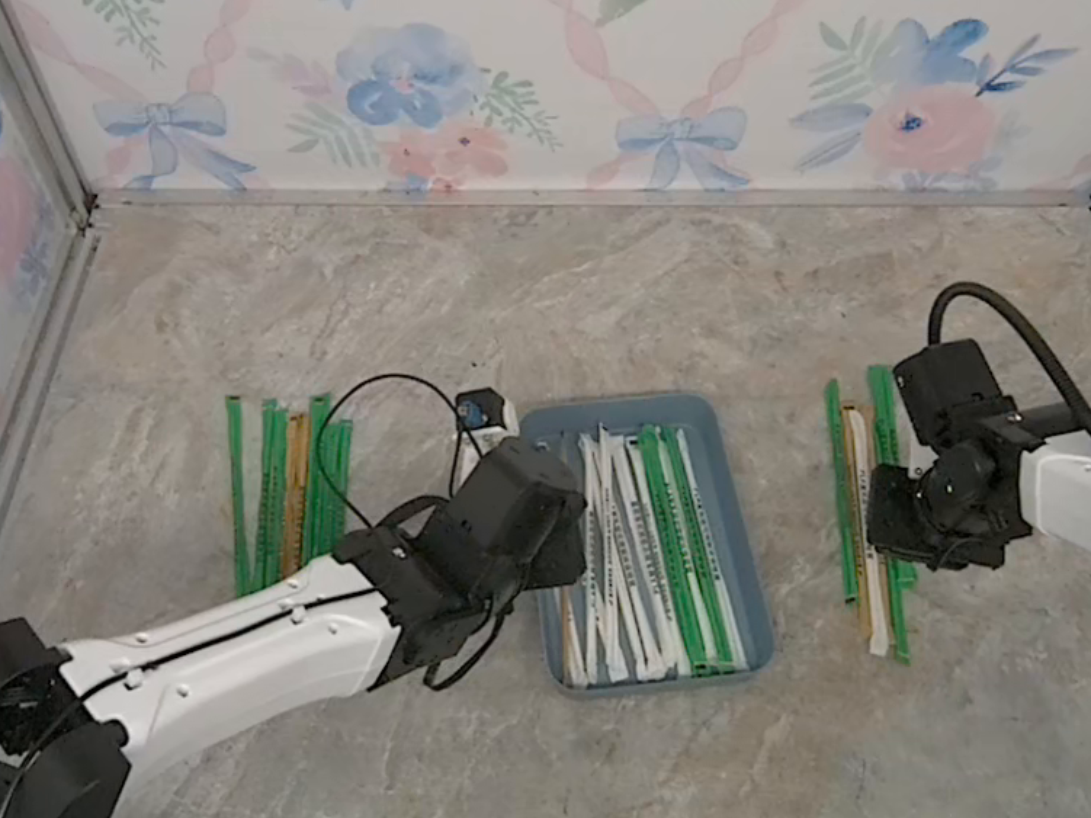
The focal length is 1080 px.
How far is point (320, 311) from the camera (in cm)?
113.8
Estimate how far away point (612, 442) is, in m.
1.026
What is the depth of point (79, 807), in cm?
42.0
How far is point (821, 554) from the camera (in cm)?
96.6
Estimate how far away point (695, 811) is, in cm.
83.1
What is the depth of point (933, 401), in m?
0.772
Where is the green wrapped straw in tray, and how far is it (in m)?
(664, 467), 1.005 m
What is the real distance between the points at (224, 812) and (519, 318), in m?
0.532
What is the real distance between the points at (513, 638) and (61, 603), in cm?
39.0
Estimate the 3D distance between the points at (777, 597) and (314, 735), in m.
0.405
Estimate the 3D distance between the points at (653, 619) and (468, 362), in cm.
32.3
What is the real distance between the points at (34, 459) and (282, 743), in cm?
38.3
